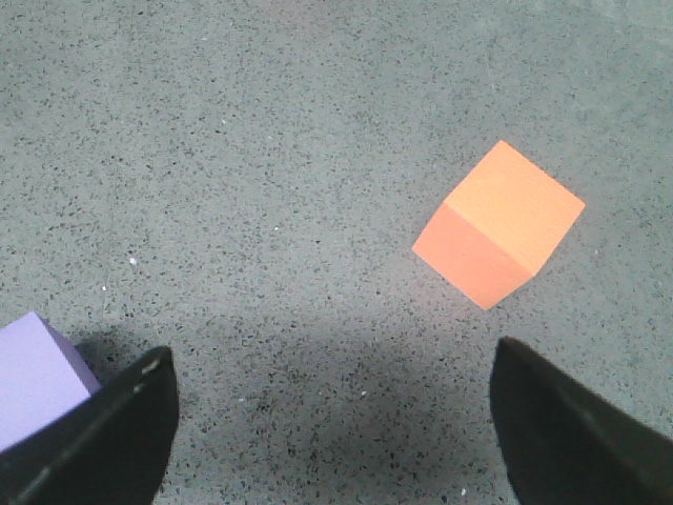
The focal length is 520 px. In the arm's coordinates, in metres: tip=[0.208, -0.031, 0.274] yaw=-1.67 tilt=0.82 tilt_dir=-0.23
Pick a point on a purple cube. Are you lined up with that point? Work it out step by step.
Purple cube: pixel (37, 380)
Going straight down, the gripper lands at: (303, 447)
Offset right in the image: about -0.109 m
Offset up in the image: about 0.020 m
Image right, in the arm's axes = (cos(yaw), sin(yaw)) = (cos(-1.67), sin(-1.67)) = (-0.099, -0.995)
Image up, in the arm's axes = (-sin(yaw), cos(yaw)) = (0.995, -0.099)
Move = offset right * image right + offset up * image up = -0.109 * (-0.099, -0.995) + 0.020 * (0.995, -0.099) = (0.031, 0.106) m
Target = tip + move = (0.208, -0.031) + (0.031, 0.106) = (0.239, 0.075) m
Distance to move = sqrt(0.031^2 + 0.106^2) = 0.110 m
Lined up (within 0.02 m)? 0.110 >= 0.02, so no
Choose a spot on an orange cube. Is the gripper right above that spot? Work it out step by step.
Orange cube: pixel (500, 223)
Going straight down, the gripper lands at: (303, 447)
Offset right in the image: about 0.100 m
Offset up in the image: about 0.105 m
Image right, in the arm's axes = (cos(yaw), sin(yaw)) = (cos(-1.67), sin(-1.67)) = (-0.099, -0.995)
Image up, in the arm's axes = (-sin(yaw), cos(yaw)) = (0.995, -0.099)
Move = offset right * image right + offset up * image up = 0.100 * (-0.099, -0.995) + 0.105 * (0.995, -0.099) = (0.095, -0.110) m
Target = tip + move = (0.208, -0.031) + (0.095, -0.110) = (0.303, -0.141) m
Distance to move = sqrt(0.095^2 + (-0.110)^2) = 0.145 m
Lined up (within 0.02 m)? 0.145 >= 0.02, so no
